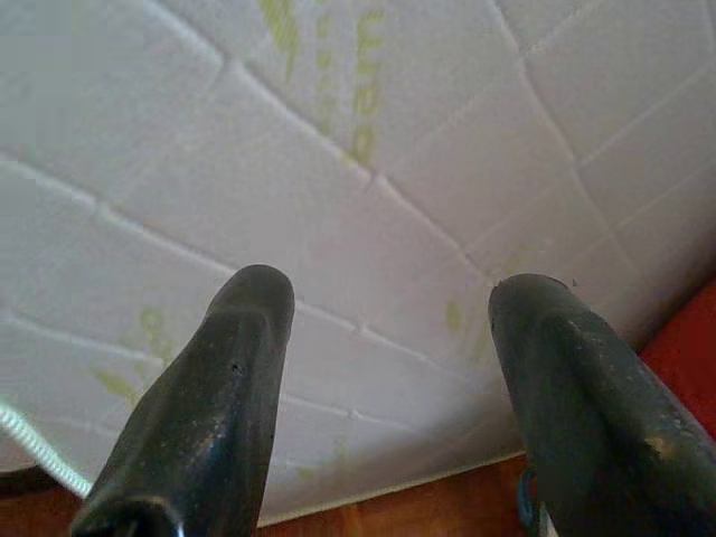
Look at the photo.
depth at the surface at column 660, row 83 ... 265 mm
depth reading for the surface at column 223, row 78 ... 183 mm
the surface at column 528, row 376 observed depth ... 81 mm
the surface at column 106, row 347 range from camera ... 274 mm
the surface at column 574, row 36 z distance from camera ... 222 mm
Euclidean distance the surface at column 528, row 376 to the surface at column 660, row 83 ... 270 mm
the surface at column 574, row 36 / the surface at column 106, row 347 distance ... 313 mm
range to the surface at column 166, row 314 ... 270 mm
